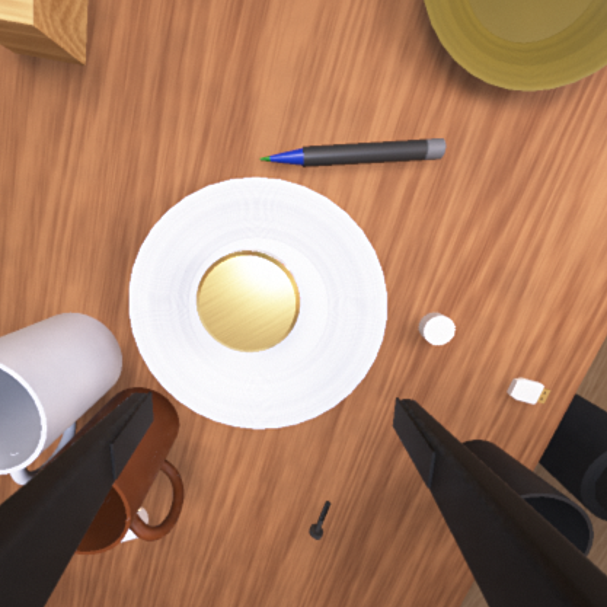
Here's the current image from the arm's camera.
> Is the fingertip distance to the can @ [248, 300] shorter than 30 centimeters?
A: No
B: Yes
B
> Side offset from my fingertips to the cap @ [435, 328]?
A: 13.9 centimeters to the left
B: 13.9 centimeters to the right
B
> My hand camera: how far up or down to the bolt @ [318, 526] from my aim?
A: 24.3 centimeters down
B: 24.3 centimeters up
A
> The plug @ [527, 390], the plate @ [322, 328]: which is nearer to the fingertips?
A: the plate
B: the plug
A
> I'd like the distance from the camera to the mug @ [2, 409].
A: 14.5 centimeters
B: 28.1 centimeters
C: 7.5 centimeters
B
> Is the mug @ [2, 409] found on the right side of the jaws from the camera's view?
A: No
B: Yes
A
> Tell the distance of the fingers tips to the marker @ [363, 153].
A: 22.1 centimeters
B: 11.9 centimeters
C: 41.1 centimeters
A
